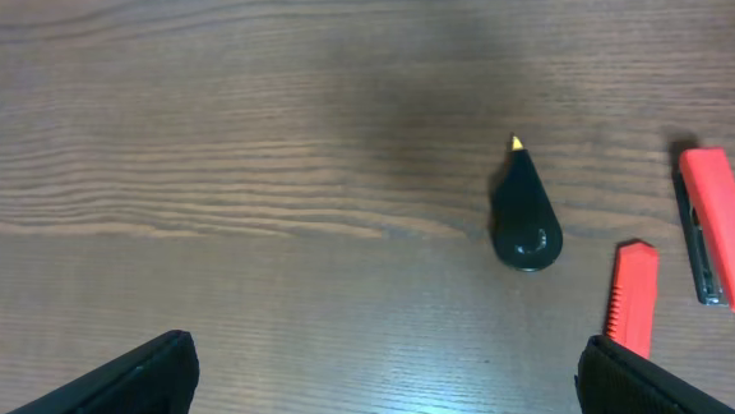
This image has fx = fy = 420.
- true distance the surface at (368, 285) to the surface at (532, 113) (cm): 18.2
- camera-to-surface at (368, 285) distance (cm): 31.5
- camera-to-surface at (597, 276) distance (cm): 28.1
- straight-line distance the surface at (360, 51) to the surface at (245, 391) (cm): 28.9
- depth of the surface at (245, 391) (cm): 32.1
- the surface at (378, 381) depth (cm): 30.0
